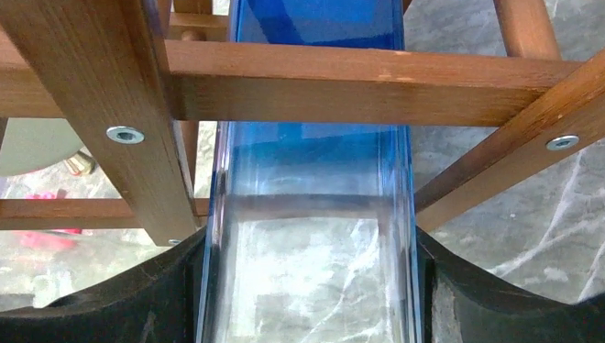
If I'm looking through this camera, how far away is the spot at (593,237)?
The spot at (593,237) appears at a camera distance of 6 inches.
Could you figure out which of the spot at (484,266) and the spot at (53,339) is farther away?
Of the spot at (484,266) and the spot at (53,339), the one farther from the camera is the spot at (484,266).
How far back from the lens is the spot at (101,335)?
The spot at (101,335) sits 3 inches from the camera.
How much extra distance from the camera does the spot at (445,116) have compared with the spot at (465,298)?
Taking the spot at (465,298) as the reference, the spot at (445,116) is farther away by 1 inch.
From this vantage point, how far off is the spot at (517,148)?
The photo places the spot at (517,148) at a depth of 4 inches.
Measure the straight-line distance from the spot at (53,339) to the spot at (465,298).
The 3D distance between the spot at (53,339) and the spot at (465,298) comes to 3 inches.
